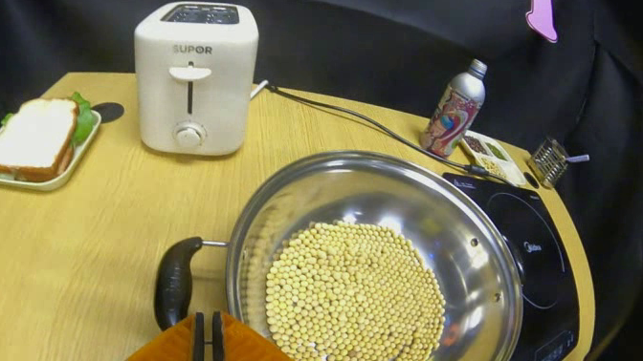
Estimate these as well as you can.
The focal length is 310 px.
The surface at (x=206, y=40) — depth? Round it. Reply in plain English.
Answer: Close to 22 cm.
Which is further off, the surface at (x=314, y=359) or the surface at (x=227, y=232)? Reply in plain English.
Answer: The surface at (x=227, y=232).
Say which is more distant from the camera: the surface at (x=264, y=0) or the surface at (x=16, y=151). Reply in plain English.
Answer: Farther: the surface at (x=264, y=0)
